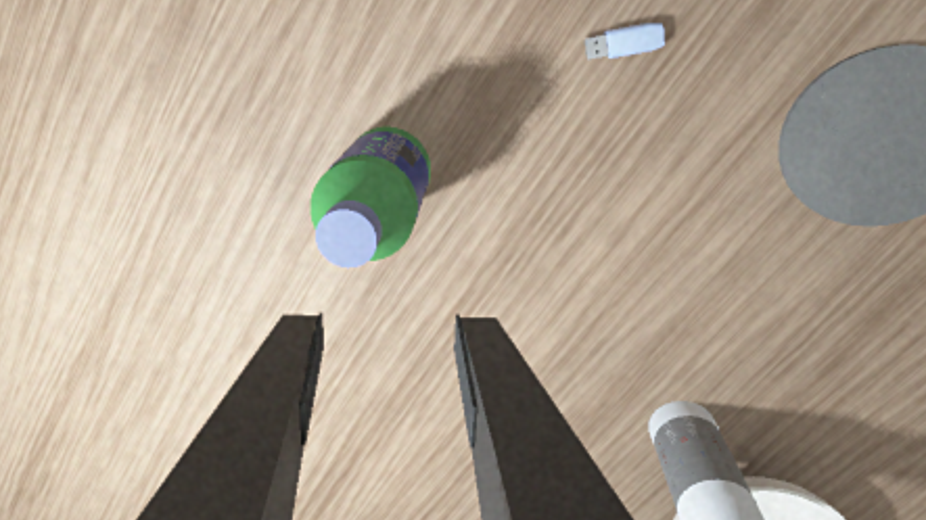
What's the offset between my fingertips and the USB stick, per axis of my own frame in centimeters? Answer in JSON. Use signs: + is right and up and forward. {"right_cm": 13.2, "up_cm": 3.2, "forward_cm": 24.1}
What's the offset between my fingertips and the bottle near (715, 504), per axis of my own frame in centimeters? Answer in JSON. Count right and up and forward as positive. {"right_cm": 18.1, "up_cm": -21.1, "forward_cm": 15.1}
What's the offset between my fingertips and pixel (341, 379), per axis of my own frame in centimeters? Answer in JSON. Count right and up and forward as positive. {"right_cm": -3.7, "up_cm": -22.5, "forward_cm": 27.3}
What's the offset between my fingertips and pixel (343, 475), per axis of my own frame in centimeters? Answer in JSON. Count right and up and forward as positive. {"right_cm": -3.8, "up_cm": -31.7, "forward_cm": 27.1}
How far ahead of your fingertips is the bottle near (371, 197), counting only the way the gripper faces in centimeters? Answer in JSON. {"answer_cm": 17.2}
